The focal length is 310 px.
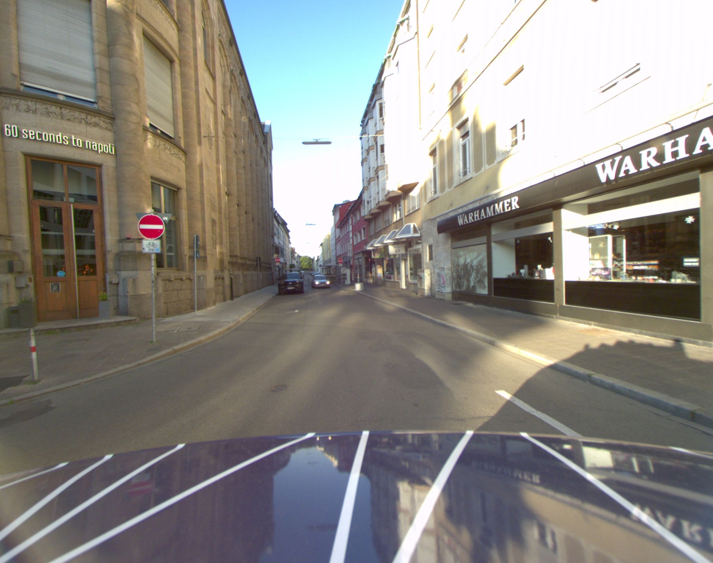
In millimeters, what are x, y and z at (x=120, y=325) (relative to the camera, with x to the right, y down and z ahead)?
(-7302, 1358, 9783)

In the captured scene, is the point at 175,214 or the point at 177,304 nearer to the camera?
the point at 177,304

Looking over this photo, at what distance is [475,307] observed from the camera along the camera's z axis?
1212cm

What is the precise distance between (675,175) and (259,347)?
8777mm

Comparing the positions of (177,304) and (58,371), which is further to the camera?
(177,304)

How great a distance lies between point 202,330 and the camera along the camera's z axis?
9984 mm

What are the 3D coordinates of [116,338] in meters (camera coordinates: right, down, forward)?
(-6.67, 1.58, 8.81)

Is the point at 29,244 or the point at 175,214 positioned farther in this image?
the point at 175,214

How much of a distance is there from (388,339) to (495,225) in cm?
601

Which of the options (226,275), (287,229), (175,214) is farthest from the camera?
(287,229)

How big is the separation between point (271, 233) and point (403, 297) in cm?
2899

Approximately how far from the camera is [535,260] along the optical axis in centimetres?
1575

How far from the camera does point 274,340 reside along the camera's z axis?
8162mm

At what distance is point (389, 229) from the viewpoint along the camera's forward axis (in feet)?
80.4

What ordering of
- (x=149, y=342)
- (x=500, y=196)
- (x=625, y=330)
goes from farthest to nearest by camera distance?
(x=500, y=196)
(x=149, y=342)
(x=625, y=330)

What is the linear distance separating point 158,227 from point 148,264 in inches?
179

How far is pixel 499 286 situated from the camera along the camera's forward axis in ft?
34.4

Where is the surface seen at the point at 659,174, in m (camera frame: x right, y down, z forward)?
(5.18, -1.83, 5.05)

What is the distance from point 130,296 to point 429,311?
1060 centimetres

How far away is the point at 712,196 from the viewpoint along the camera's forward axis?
4756 millimetres

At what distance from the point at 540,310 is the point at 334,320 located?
637cm

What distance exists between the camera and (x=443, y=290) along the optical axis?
14202 millimetres

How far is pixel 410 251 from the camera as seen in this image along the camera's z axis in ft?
66.8
